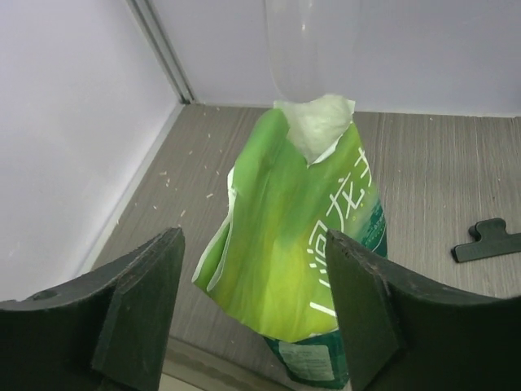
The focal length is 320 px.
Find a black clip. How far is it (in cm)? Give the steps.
Location: (492, 242)
Edge pixels: (482, 221), (488, 256)
Size in pixels = sqrt((488 - 482)**2 + (256 - 221)**2) = 36 px
Real size ~ 4.4 cm
Depth = focal length * real size / size in pixels = 320 * 4.4 / 36 = 39.1 cm
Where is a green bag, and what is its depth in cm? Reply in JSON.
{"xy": [301, 183], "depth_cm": 22.9}
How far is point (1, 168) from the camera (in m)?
0.41
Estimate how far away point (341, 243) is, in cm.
12.2
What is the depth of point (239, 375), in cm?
37.4
